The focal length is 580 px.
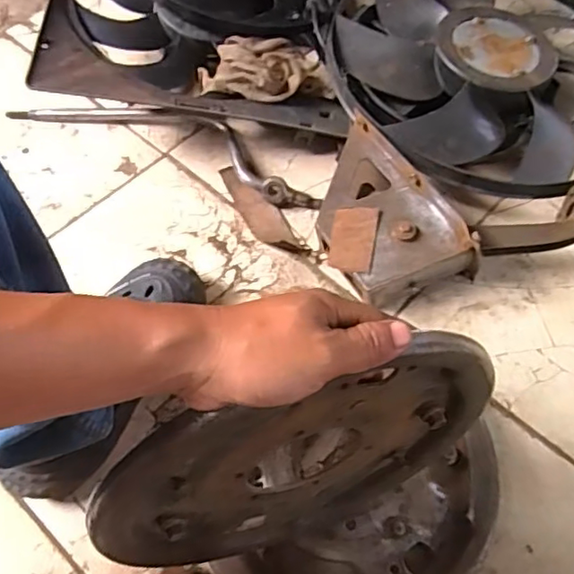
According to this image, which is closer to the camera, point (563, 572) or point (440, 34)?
point (563, 572)

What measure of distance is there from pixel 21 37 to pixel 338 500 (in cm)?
85.4

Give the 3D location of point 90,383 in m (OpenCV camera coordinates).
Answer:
(-0.090, 0.044, 0.276)

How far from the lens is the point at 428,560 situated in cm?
54.6

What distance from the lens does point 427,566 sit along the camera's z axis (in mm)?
541

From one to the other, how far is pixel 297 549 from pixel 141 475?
27.4cm

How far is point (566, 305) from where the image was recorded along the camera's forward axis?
2.241 ft

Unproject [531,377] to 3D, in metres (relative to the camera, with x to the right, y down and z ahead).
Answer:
(0.273, 0.100, 0.643)

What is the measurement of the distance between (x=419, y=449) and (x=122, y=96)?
1.784ft

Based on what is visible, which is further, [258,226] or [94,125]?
[94,125]

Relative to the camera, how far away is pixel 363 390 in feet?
1.260

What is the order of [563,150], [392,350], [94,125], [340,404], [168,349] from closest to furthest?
[168,349], [392,350], [340,404], [563,150], [94,125]

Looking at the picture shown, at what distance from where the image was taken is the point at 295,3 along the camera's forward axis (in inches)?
35.23

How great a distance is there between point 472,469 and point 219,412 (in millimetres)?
358

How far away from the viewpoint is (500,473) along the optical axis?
0.598 metres

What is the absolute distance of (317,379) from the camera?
0.293 metres

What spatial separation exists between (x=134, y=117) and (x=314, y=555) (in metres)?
0.620

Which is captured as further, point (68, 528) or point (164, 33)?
point (164, 33)

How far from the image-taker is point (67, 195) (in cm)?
78.7

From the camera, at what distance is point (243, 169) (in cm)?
76.8

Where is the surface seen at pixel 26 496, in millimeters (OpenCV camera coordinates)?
(-245, 197, 574)

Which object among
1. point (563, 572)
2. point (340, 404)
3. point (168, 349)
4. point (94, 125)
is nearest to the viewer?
point (168, 349)

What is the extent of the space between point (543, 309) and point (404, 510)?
0.294 meters
